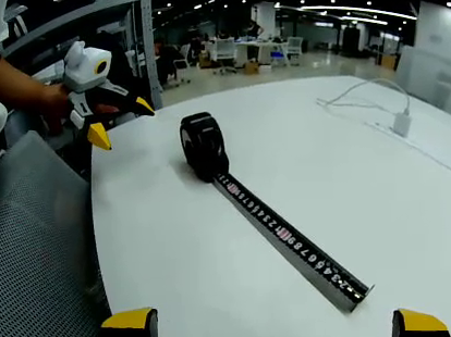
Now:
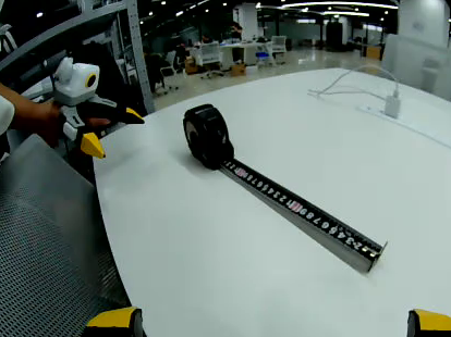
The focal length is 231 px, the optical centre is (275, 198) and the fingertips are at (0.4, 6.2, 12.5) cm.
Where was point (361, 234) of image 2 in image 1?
[348, 272]
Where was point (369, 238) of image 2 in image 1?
[356, 278]
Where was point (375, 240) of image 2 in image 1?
[362, 281]
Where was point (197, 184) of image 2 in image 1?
[189, 196]
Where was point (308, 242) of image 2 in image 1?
[293, 274]
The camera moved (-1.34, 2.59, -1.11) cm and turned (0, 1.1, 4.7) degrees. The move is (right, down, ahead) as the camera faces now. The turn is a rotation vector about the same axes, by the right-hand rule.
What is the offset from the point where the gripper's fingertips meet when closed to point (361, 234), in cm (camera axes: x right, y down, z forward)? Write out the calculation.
Same point in image 1: (348, 272)
Lens distortion: small
Without the rotation = (348, 272) rotated by (0, -1.1, -4.7) degrees = (349, 266)
Parallax in y = 266 − 234 = 32 px
Pixels from centre = 266 − 198 = 68 px
Depth = (focal length × move down − pixels from centre × move ahead) ÷ parallax = (231 × 2.59 − 68 × (-1.11)) ÷ 32 = (598.29 − (-75.48)) ÷ 32 = 673.77 ÷ 32 = 21.1 cm
Right of the camera ≈ 8.3 cm
Down from the camera ≈ 3.5 cm
Offset = (right, down, depth) − fingertips = (8.3, 3.5, 21.1) − (0.4, 6.2, 12.5) = (7.9, -2.7, 8.6) cm
Between the fingers? no
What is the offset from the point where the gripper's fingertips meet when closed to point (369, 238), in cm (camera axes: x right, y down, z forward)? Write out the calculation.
Same point in image 1: (356, 278)
Lens distortion: too large to triangulate
Depth ≈ 19.8 cm
Right of the camera ≈ 8.7 cm
Down from the camera ≈ 3.7 cm
Offset = (right, down, depth) − fingertips = (8.7, 3.7, 19.8) − (0.4, 6.2, 12.5) = (8.3, -2.5, 7.3) cm
Between the fingers? no
